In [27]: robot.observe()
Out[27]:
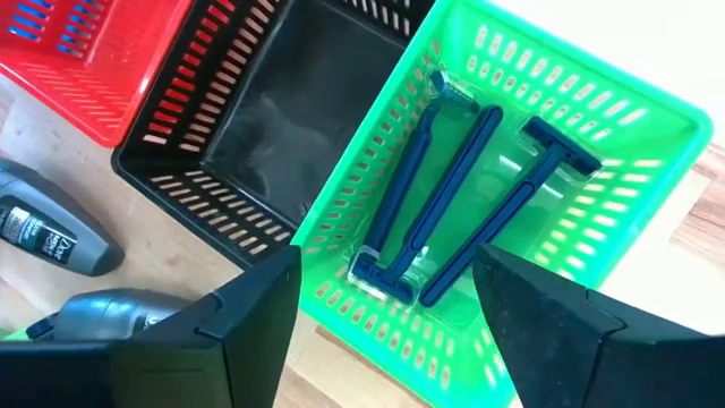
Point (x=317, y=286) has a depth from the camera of 18.3 cm.
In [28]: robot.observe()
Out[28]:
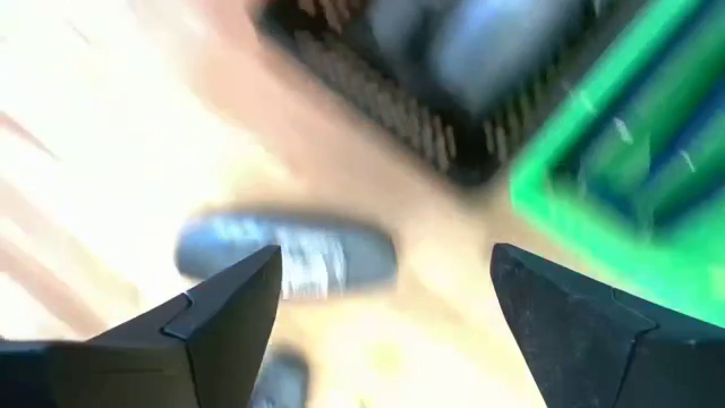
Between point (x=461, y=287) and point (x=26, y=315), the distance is 33.9 cm.
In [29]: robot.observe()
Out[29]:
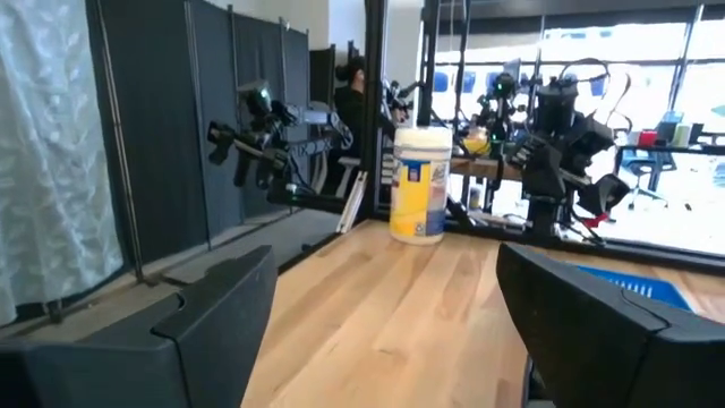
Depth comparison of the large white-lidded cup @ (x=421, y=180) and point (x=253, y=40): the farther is point (x=253, y=40).
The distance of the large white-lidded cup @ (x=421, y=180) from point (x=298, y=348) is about 38.3 cm.
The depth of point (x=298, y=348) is 39.6 cm.
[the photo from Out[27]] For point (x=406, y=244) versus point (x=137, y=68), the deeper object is point (x=137, y=68).
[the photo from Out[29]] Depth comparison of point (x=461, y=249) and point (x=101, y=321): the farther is point (x=101, y=321).
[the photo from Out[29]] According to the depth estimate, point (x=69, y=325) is 188.6 cm from the camera.
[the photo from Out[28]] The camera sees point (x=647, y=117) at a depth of 14.9 cm.
